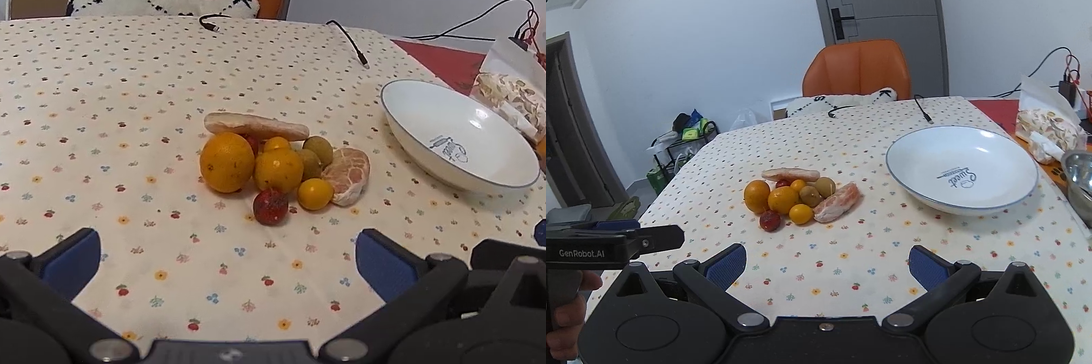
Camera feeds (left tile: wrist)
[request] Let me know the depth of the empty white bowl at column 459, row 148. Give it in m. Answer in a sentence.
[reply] From where the picture was taken, the empty white bowl at column 459, row 148 is about 0.417m away.
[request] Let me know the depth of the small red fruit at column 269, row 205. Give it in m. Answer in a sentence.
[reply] From where the picture was taken, the small red fruit at column 269, row 205 is about 0.279m away.
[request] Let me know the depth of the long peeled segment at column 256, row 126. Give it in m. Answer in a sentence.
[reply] From where the picture was taken, the long peeled segment at column 256, row 126 is about 0.336m away.
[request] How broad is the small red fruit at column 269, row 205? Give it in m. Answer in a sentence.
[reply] For the small red fruit at column 269, row 205, the width is 0.026m.
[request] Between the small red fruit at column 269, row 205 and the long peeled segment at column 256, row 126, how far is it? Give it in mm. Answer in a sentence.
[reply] Taking depth into account, the long peeled segment at column 256, row 126 and the small red fruit at column 269, row 205 are 81mm apart.
